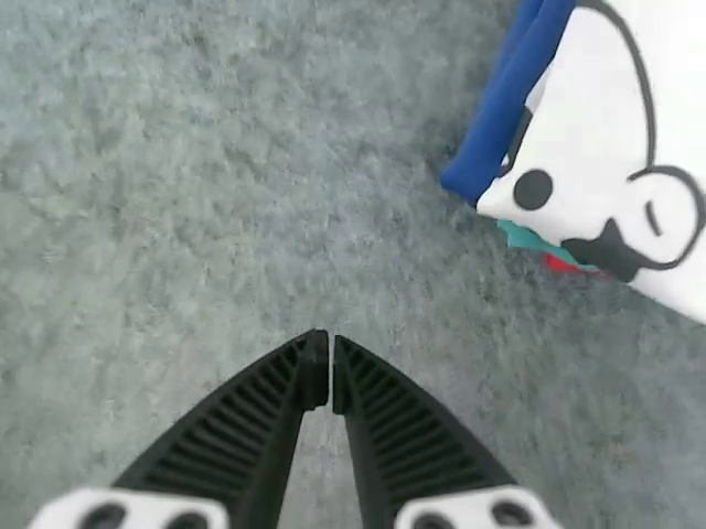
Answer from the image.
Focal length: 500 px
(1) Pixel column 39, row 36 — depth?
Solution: 22.5 cm.
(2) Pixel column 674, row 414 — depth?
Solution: 21.0 cm.
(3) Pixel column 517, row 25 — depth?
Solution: 16.1 cm.
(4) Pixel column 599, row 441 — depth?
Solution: 21.3 cm.
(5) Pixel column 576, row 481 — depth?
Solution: 21.4 cm.
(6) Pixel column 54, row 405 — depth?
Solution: 23.3 cm.
